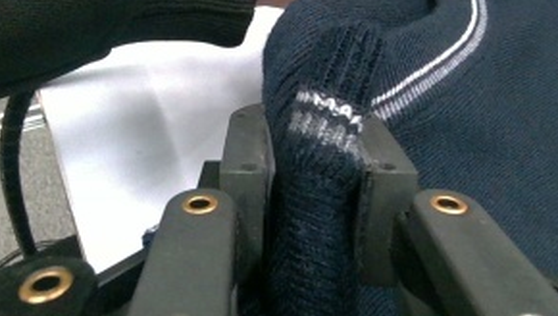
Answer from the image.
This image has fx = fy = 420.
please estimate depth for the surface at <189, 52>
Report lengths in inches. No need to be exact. 10 inches
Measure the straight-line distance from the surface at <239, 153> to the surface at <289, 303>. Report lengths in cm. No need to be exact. 3 centimeters
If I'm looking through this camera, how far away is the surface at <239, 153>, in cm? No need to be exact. 9 centimeters
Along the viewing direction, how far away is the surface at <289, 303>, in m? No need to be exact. 0.08 meters
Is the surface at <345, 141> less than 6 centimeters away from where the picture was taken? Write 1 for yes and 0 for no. 0
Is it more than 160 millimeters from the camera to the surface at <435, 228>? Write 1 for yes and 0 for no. 0
